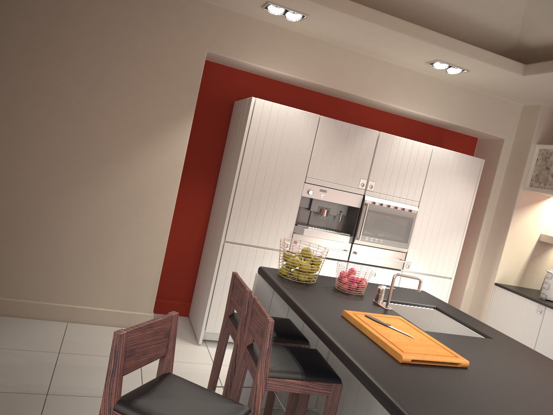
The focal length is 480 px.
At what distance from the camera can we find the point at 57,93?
3.95 metres

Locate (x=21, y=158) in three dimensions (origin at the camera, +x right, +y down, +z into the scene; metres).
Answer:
(-2.09, -0.38, 3.94)

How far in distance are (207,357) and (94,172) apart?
6.13 feet

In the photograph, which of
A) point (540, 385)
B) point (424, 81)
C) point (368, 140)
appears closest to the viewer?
point (540, 385)

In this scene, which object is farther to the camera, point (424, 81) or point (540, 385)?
point (424, 81)

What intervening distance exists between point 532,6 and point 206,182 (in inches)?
127

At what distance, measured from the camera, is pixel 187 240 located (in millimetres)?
4891

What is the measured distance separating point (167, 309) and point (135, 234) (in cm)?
102

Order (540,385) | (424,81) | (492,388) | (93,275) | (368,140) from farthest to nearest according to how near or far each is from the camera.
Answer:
(424,81)
(368,140)
(93,275)
(540,385)
(492,388)

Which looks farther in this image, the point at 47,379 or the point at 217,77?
the point at 217,77

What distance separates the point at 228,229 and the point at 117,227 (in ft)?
3.24

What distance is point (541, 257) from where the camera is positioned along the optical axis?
5434 millimetres

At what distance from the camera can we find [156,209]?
433 centimetres

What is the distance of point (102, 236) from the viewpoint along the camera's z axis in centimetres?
422

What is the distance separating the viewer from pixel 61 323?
4.14 meters

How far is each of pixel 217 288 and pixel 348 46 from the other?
8.52 feet

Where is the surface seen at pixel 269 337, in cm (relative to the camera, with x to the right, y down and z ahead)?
(-3, 63, 229)

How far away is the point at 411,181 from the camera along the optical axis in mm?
4733

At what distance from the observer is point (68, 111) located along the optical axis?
3.99 metres

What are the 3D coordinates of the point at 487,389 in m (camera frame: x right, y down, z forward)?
(0.88, 0.77, 2.00)

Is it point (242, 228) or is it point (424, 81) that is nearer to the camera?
point (242, 228)

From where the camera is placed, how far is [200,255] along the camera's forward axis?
4.95 metres

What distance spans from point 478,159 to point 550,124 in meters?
1.02
